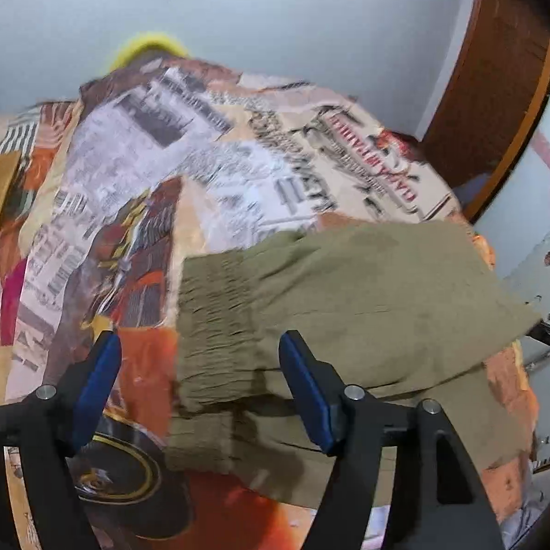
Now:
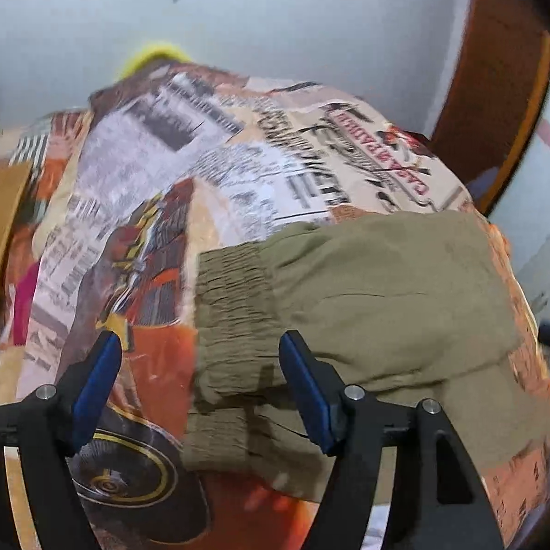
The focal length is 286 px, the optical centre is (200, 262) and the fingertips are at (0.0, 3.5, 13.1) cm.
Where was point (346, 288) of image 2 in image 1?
[327, 303]
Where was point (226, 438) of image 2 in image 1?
[207, 442]
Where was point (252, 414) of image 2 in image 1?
[231, 420]
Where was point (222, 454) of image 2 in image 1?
[203, 457]
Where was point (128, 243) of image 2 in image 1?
[114, 242]
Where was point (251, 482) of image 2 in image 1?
[230, 483]
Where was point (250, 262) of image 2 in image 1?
[232, 272]
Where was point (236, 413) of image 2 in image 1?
[216, 419]
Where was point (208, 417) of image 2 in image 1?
[190, 421]
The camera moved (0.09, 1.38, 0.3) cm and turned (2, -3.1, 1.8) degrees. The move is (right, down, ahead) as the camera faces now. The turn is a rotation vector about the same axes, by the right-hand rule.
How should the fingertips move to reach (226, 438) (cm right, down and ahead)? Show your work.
Match in image 1: (207, 442)
Lens distortion: too large to triangulate
Depth by eye: about 15.4 cm
Right of the camera: about 1.6 cm
Down from the camera: about 11.0 cm
From the fingertips = (right, down, depth) - fingertips = (1.6, 11.0, 15.4) - (0.0, 3.5, 13.1) = (1.6, 7.5, 2.3) cm
Between the fingers? no
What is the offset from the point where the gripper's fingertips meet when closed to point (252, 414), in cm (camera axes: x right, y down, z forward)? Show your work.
Match in image 1: (231, 420)
Lens distortion: too large to triangulate
Depth by eye: about 16.1 cm
Right of the camera: about 3.3 cm
Down from the camera: about 9.6 cm
From the fingertips = (right, down, depth) - fingertips = (3.3, 9.6, 16.1) - (0.0, 3.5, 13.1) = (3.3, 6.1, 3.0) cm
Between the fingers? no
